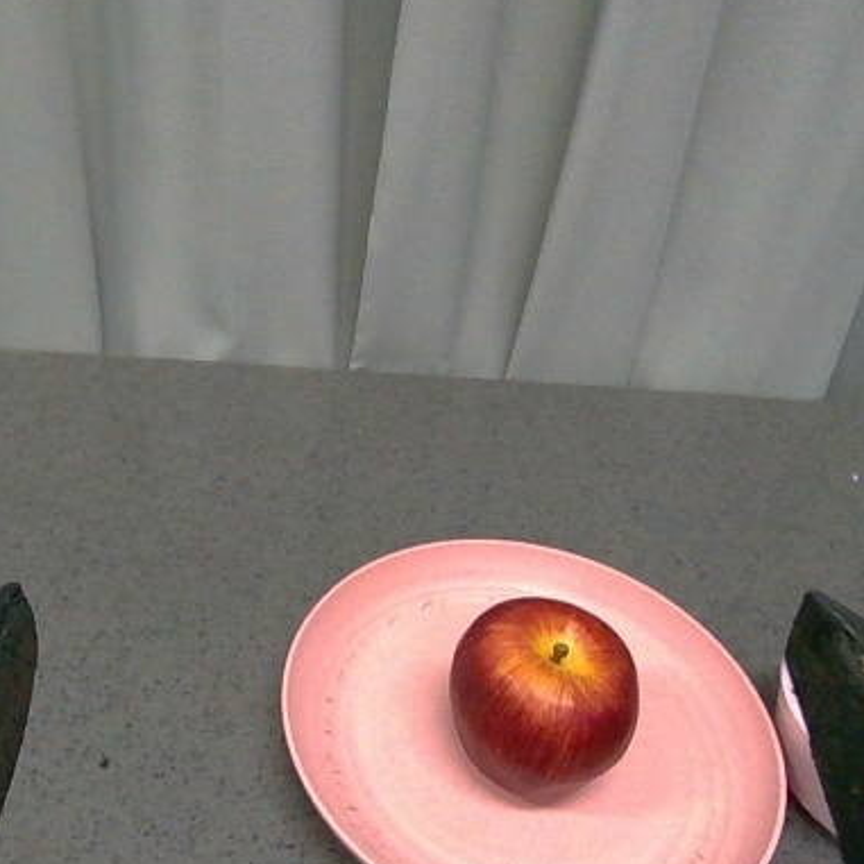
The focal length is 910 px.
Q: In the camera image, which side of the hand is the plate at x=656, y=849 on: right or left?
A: Right
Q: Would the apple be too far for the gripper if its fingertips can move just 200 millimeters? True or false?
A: True
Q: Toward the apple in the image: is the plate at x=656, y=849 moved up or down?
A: Up
